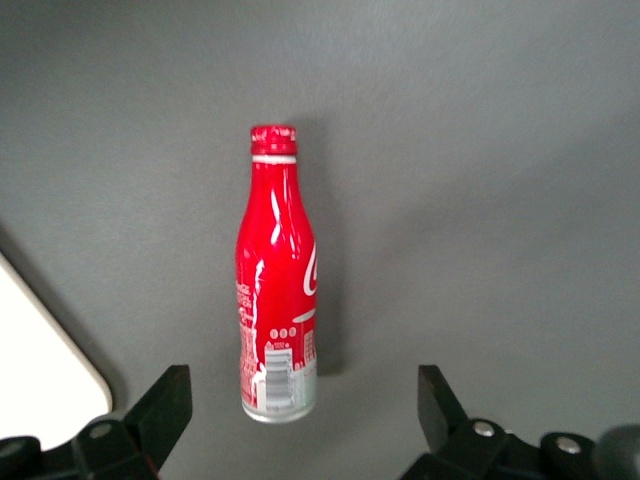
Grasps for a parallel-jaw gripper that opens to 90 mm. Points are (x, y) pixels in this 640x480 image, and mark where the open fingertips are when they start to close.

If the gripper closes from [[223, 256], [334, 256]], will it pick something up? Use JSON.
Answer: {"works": true}

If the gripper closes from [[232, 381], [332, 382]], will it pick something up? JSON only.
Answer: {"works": false, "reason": "off_balance"}

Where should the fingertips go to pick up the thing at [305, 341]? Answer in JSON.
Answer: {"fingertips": [[226, 272], [333, 273]]}

